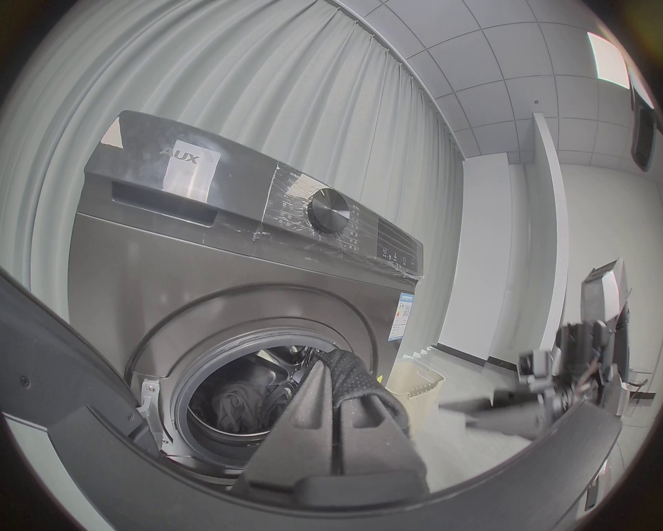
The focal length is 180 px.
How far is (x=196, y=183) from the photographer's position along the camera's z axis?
0.145 meters

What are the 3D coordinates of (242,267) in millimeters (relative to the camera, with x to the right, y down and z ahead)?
(-100, 3, 190)

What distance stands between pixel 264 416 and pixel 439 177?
2.298 meters

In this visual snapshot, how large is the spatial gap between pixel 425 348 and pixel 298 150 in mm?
2329

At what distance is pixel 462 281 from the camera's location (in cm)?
206.1

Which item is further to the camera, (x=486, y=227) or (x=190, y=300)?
(x=486, y=227)

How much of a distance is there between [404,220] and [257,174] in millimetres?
1274

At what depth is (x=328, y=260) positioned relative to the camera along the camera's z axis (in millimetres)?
252

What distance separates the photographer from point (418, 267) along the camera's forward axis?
393 mm

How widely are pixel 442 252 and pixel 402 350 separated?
44.47 inches

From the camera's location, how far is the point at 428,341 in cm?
190.4

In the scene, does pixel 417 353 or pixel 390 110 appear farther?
pixel 417 353

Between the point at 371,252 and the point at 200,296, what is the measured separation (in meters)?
0.250

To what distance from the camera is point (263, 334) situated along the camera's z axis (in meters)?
0.218

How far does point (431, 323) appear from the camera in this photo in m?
1.866

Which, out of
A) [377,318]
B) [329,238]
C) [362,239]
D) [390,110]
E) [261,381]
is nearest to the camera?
[329,238]

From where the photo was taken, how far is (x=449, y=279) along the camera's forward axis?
6.652ft

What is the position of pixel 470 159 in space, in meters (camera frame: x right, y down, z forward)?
(2.276, -1.718, 2.196)

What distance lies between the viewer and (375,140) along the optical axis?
104.2 centimetres

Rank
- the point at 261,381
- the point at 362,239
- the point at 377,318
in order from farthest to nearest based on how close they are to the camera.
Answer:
the point at 261,381, the point at 377,318, the point at 362,239

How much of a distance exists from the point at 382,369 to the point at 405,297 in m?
0.180

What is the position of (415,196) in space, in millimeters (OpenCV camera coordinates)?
(698, -561, 1346)

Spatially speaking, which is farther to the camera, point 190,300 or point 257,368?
point 257,368
